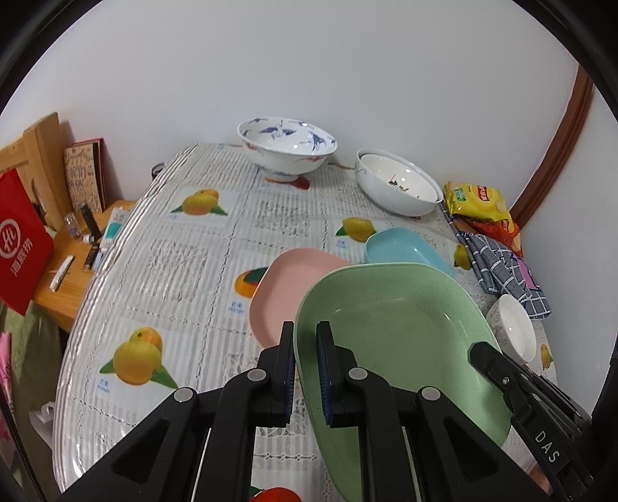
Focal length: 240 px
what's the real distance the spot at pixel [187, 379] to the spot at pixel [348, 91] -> About 0.545 m, straight-line.
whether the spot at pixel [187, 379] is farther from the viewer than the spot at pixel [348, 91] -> No.
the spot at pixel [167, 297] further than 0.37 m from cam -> No.
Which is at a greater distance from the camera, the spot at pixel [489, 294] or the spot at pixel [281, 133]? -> Looks like the spot at pixel [281, 133].
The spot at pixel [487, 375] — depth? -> That's 0.112 m.
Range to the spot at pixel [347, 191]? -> Roughly 0.441 m.
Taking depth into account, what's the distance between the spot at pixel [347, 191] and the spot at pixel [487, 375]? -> That's roughly 0.399 m.
